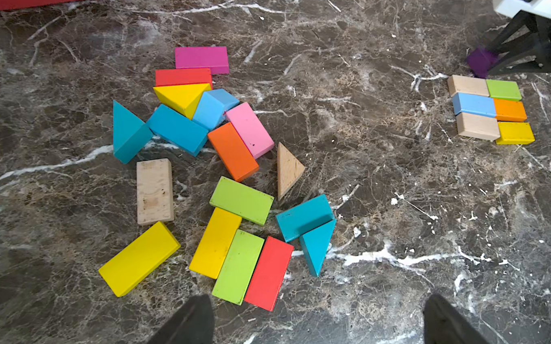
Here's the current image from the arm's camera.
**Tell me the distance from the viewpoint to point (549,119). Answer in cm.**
~38.4 centimeters

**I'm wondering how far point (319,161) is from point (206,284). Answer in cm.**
~17.3 centimeters

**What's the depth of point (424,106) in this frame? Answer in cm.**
~36.8 centimeters

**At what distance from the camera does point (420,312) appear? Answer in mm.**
~292 millimeters

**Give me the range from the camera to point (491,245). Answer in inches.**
~12.5 inches

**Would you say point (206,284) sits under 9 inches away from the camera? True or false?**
False

